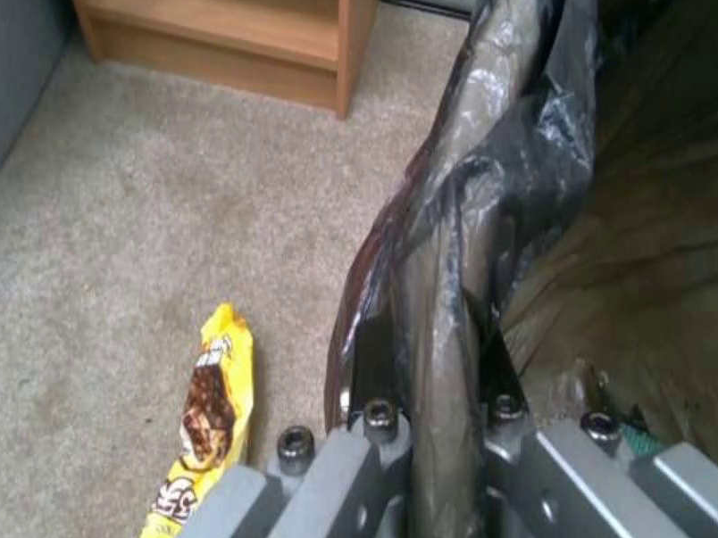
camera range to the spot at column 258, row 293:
49.5 centimeters
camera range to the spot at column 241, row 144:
61.8 centimeters
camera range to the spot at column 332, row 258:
52.6 centimeters
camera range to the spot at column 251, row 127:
64.0 centimeters
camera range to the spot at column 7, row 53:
54.8 centimeters
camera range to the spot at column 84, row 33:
66.4 centimeters
